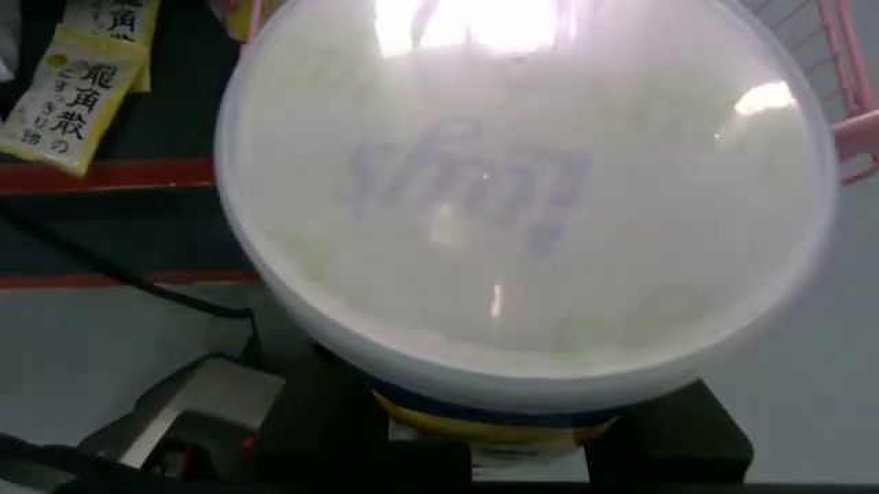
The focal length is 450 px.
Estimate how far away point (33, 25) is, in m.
0.629
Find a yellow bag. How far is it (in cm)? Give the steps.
Location: (52, 129)
Opposite edges: (37, 160), (102, 38)
Apparent size = √((102 - 37)² + (160 - 38)²) = 138 px
Actual size ≈ 18.6 cm
Distance = focal length × actual size / apparent size = 450 × 18.6 / 138 = 60.7 cm
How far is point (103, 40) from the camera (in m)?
0.608
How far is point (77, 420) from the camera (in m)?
0.972
